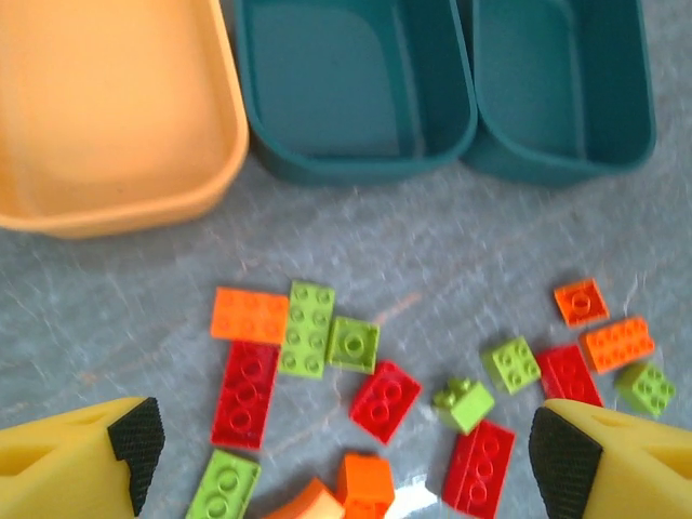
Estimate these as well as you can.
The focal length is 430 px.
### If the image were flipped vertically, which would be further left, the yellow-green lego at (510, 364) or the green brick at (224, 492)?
the green brick

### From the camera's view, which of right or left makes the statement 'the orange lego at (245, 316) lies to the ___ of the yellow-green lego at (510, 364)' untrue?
right

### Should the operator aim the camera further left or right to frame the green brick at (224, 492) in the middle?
left

